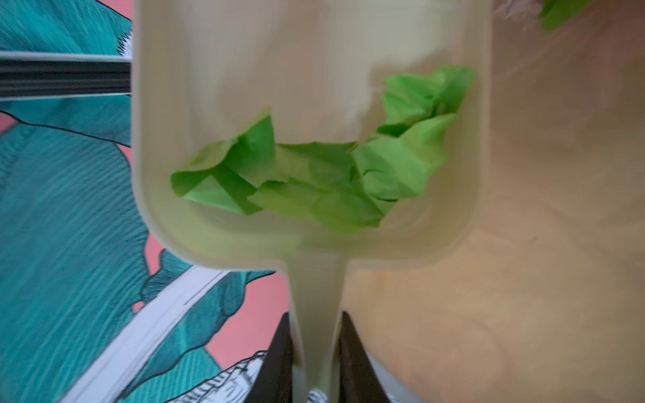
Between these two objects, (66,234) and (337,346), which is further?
(66,234)

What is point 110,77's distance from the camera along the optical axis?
333mm

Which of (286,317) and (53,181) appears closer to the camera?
(286,317)

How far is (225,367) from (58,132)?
1.235 ft

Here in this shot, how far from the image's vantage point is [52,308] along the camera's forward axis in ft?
0.835

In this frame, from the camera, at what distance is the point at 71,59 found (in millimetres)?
305

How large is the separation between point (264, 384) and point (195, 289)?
316 mm

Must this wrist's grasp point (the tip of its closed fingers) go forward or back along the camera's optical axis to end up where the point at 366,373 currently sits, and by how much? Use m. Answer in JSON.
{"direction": "back", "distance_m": 0.030}

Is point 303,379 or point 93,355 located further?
point 93,355

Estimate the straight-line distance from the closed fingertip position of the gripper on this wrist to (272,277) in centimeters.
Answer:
30.5

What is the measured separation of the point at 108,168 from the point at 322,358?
391 millimetres

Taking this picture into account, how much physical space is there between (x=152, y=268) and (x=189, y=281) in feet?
0.162

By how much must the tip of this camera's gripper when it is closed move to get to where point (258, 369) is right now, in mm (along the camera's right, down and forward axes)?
(-84, 190, 239)

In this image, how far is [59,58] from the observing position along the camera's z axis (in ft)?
0.979

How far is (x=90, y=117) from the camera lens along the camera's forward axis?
32.5 centimetres

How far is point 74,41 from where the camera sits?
29.2 centimetres

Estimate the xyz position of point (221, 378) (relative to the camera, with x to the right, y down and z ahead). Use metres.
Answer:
(-0.129, 0.234, 0.309)

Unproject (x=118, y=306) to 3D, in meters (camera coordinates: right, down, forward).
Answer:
(-0.244, 0.129, 0.280)

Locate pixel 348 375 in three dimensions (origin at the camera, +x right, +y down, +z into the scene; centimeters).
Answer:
(0.9, 5.0, 6.6)

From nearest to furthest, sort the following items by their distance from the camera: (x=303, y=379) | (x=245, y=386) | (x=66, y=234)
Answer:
(x=303, y=379) → (x=66, y=234) → (x=245, y=386)

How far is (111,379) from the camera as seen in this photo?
260 millimetres

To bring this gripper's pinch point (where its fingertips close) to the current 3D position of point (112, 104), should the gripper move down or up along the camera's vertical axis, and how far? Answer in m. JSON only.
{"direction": "up", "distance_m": 0.178}

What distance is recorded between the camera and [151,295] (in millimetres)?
298

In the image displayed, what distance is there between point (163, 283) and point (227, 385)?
0.158m

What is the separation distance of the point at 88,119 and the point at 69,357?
0.936ft

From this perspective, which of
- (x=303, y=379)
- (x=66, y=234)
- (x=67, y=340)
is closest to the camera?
(x=303, y=379)

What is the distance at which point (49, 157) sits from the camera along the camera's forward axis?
0.292 metres
